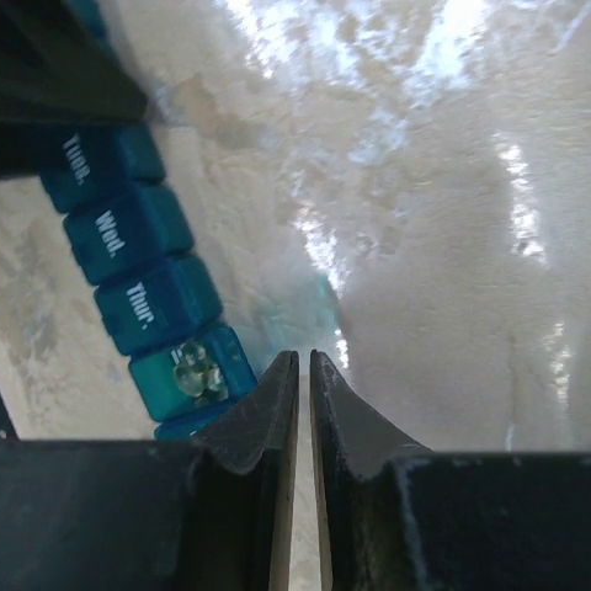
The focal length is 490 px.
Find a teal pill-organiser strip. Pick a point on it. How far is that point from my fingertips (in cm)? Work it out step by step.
Where the fingertips would meet: pixel (301, 361), depth ~ 14.9 cm
Teal pill-organiser strip: pixel (101, 172), depth ~ 16.9 cm
Forward = object depth - fingertip depth = 16.9 - 14.9 = 2.0 cm
Right of the fingertips ~ -7.1 cm
Down from the fingertips ~ -6.4 cm
Total distance = sqrt(forward**2 + right**2 + down**2) = sqrt(2.0**2 + (-7.1)**2 + (-6.4)**2) = 9.8 cm
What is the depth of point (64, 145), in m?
0.171
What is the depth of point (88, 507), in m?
0.032
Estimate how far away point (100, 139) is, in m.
0.167
